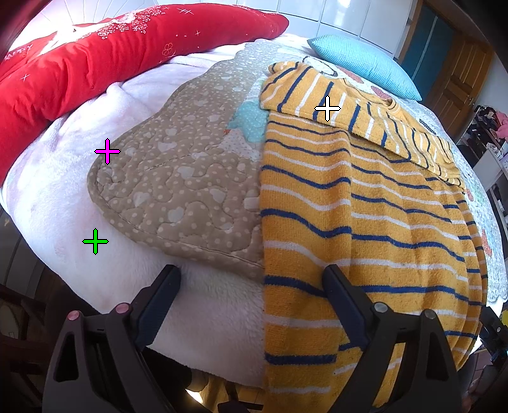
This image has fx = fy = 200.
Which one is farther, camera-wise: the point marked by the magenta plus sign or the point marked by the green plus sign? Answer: The point marked by the magenta plus sign is deeper.
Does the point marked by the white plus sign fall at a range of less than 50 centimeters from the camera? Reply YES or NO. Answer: YES
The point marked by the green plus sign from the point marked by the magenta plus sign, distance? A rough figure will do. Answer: Estimated: 9 centimeters.
